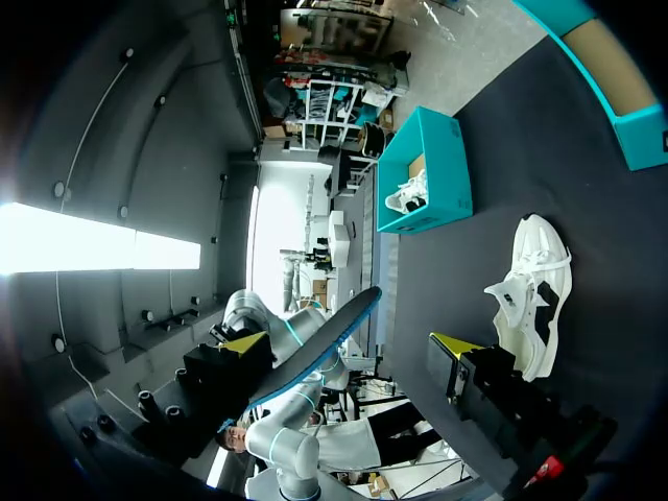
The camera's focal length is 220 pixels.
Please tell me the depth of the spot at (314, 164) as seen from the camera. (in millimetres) 4816 millimetres.
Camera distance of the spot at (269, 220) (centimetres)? 481.0 centimetres.
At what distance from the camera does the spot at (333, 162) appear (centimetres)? 445.5 centimetres.
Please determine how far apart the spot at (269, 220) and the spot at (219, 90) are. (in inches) 123.5 inches.
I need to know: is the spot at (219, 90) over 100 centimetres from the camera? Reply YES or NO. YES.
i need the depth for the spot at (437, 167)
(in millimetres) 461 millimetres.
